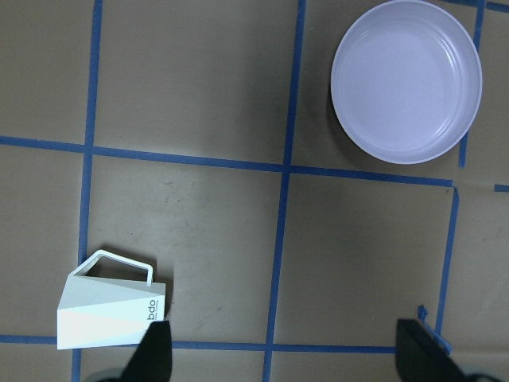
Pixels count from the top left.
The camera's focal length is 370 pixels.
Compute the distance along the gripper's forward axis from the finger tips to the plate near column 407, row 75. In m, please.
0.339 m
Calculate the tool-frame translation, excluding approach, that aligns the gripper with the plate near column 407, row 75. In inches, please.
right by 7.3 in / up by 6.9 in
